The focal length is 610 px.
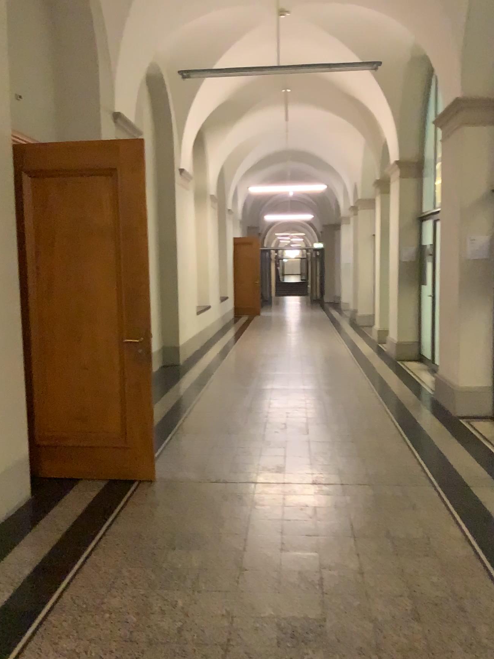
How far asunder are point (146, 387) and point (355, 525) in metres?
1.68

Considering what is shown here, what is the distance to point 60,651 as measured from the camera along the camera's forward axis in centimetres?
243

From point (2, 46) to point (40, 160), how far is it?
83cm

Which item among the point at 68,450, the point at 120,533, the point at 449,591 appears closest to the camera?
the point at 449,591

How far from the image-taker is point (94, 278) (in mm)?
4238

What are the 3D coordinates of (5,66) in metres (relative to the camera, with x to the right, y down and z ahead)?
(-1.44, -1.57, 3.63)

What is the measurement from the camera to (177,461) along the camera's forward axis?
4.71m

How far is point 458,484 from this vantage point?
414cm

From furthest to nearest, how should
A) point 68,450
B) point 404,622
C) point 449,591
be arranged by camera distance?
point 68,450 → point 449,591 → point 404,622

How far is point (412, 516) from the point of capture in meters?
3.66

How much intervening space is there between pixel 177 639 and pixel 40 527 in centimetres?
141

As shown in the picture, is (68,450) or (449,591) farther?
(68,450)

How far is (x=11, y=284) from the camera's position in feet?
12.3

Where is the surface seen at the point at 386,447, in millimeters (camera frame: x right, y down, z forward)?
(1111, 937, 4871)

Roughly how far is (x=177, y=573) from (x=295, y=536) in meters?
0.72

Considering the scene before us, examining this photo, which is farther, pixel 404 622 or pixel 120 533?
pixel 120 533

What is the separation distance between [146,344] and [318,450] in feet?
5.39

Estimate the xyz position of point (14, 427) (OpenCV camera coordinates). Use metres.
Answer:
(-1.45, 0.61, 3.80)

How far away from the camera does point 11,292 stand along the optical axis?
3.76 m

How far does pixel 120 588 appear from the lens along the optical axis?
2.89 meters

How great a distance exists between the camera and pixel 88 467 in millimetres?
4371

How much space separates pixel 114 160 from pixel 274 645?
3082 millimetres
